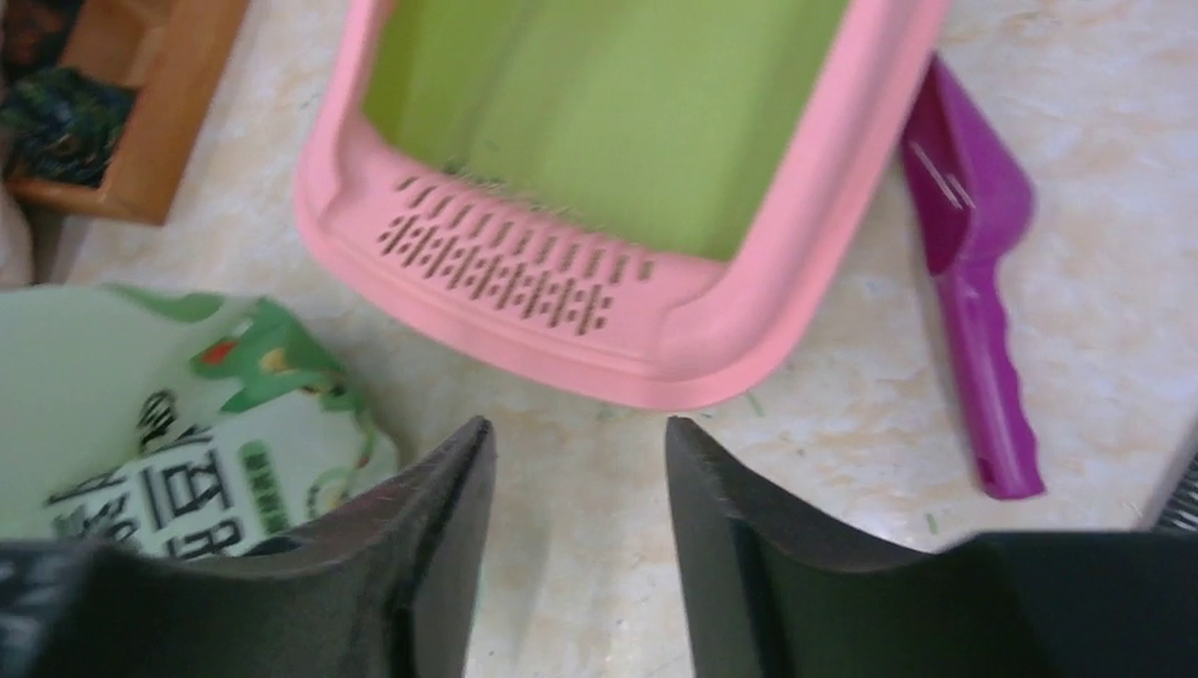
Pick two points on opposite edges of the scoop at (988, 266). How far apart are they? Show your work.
True size ~ 22.2 cm
Opposite edges: (939, 60), (1042, 490)
Apparent size = sqrt((1042 - 939)**2 + (490 - 60)**2) = 442 px
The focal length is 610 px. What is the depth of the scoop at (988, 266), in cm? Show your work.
Depth = focal length * true size / apparent size = 610 * 22.2 / 442 = 30.6 cm
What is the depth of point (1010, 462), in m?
0.28
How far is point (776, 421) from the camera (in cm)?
33.3
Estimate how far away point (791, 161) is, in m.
0.24
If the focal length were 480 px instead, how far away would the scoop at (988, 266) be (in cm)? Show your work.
Depth = focal length * true size / apparent size = 480 * 22.2 / 442 = 24.1 cm
